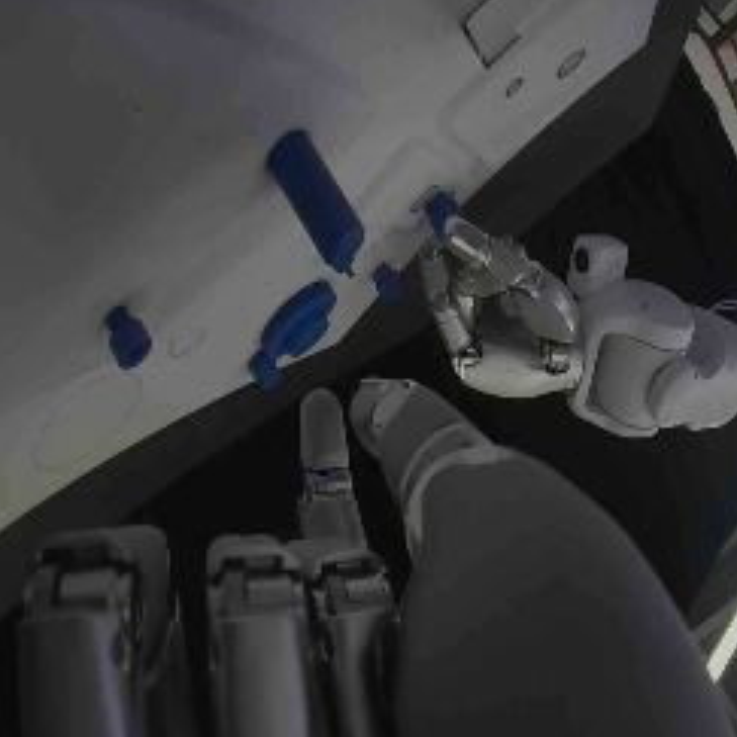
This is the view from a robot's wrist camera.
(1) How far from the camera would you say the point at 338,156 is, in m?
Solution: 0.165
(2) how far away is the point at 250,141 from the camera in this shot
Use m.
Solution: 0.125
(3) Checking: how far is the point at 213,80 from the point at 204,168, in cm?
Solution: 2.6
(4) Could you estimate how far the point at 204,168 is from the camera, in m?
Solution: 0.119
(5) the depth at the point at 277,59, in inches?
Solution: 4.2
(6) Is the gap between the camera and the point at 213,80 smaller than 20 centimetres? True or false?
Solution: true
